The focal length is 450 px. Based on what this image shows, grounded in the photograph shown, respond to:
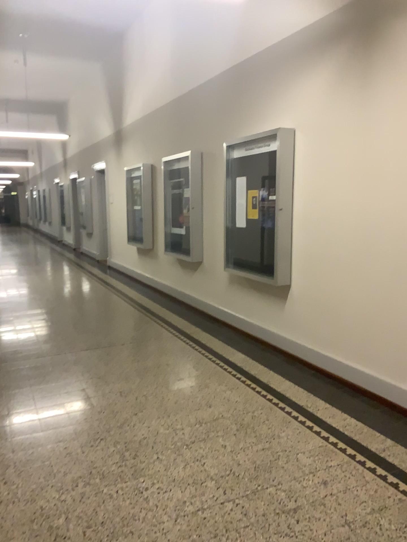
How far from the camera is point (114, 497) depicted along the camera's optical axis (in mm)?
2355

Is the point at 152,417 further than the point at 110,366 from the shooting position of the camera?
No

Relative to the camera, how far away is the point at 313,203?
160 inches

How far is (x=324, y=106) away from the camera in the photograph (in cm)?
382

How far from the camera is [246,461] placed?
266cm

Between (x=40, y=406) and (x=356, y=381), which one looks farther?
(x=356, y=381)

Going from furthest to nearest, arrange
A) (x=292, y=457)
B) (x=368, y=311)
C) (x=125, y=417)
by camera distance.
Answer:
(x=368, y=311) → (x=125, y=417) → (x=292, y=457)

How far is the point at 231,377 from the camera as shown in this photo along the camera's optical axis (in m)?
3.96

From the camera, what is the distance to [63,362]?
4.32 meters

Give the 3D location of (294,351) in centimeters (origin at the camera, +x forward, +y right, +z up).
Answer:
(441, 90, -84)

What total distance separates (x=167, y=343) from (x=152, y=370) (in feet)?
2.82

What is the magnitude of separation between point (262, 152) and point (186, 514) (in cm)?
342

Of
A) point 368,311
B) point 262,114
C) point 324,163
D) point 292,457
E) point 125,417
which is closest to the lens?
point 292,457

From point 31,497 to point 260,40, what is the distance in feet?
14.2

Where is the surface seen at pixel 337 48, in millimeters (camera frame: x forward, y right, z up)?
(3646, 1083, 1745)

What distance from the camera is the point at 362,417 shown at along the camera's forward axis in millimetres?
3164

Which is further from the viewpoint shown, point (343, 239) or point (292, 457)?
point (343, 239)

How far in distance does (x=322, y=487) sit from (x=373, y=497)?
256mm

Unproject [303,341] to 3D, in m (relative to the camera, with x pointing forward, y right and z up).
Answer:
(4.31, 0.96, -0.72)

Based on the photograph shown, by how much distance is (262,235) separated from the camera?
4.68 meters

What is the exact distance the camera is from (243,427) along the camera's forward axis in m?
3.06

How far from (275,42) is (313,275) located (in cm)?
229

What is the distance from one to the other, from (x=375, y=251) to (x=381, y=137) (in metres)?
0.84
